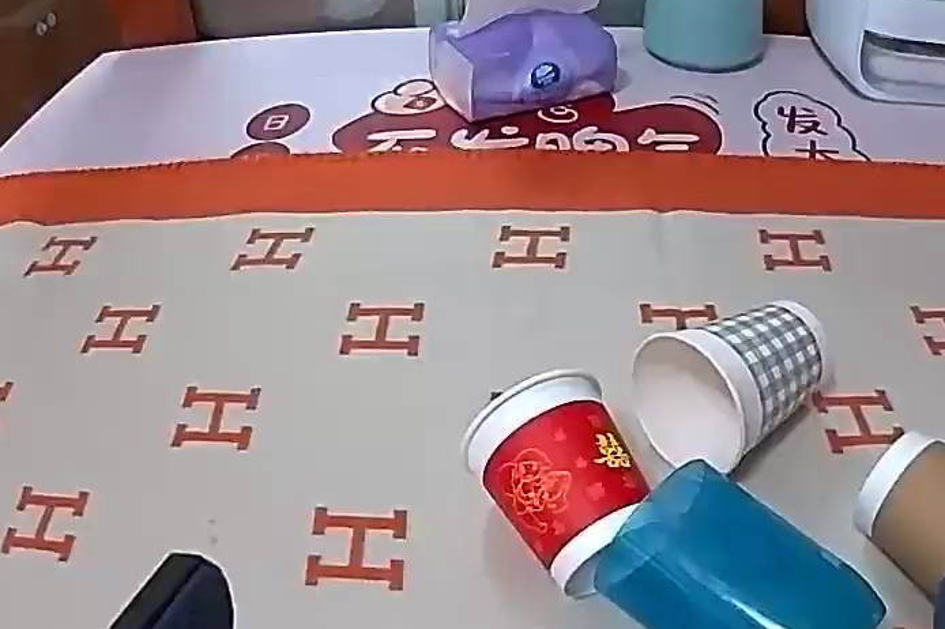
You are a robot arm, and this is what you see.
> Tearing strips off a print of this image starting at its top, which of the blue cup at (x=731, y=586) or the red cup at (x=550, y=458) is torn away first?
the red cup
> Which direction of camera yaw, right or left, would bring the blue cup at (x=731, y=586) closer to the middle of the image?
right
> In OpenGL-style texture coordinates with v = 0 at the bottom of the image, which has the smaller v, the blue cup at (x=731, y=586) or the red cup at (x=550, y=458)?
the blue cup
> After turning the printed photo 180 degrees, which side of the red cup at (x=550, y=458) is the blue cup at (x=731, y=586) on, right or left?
left
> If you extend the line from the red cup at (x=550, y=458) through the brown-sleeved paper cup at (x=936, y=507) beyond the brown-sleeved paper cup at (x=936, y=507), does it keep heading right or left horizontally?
right
